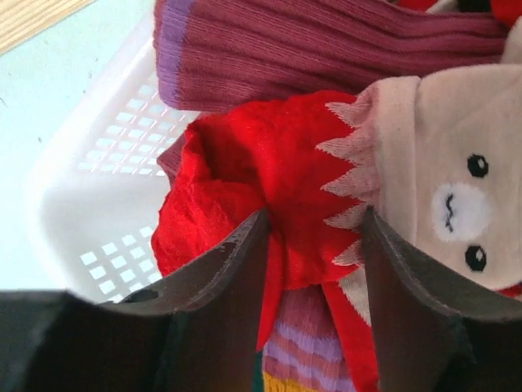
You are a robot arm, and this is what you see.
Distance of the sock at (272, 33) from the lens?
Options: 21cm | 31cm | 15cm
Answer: 15cm
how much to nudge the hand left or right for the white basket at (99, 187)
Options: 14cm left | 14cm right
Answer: 14cm left
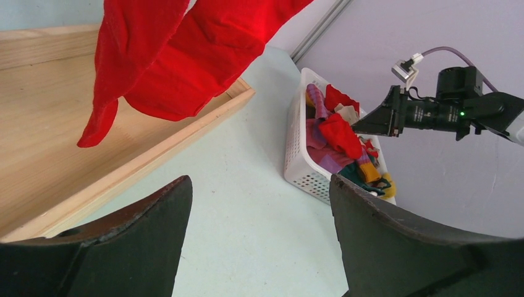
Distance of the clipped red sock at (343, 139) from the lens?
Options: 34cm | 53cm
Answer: 53cm
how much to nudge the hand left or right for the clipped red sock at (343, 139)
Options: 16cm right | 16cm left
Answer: 16cm right
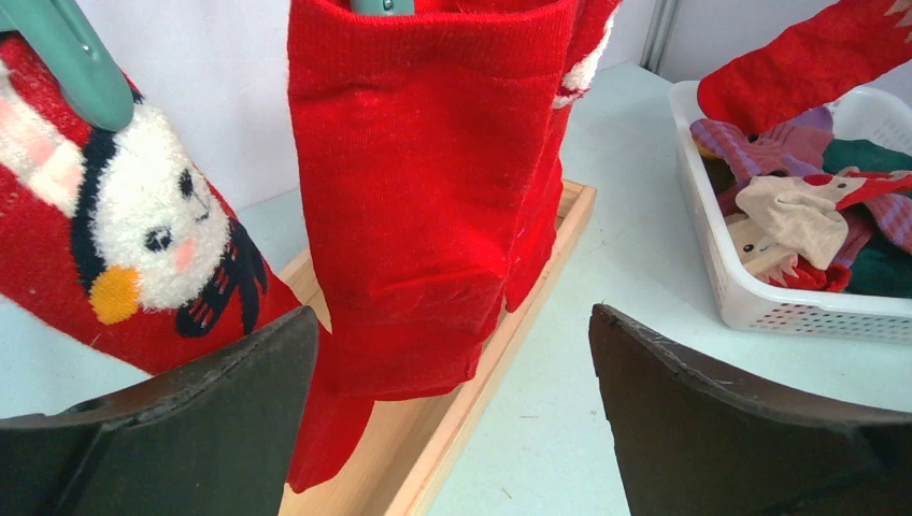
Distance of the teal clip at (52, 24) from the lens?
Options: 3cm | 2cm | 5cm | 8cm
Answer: 8cm
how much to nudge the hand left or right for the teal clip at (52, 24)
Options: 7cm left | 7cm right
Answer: 7cm left
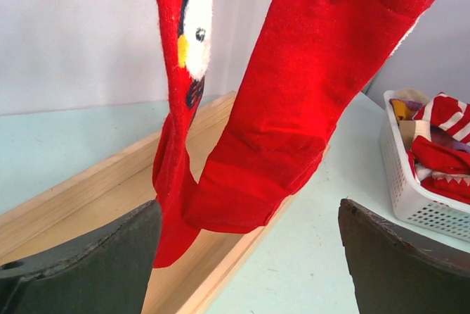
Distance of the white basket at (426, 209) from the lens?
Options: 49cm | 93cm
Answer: 49cm
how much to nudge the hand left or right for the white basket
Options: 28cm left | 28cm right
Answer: 28cm right
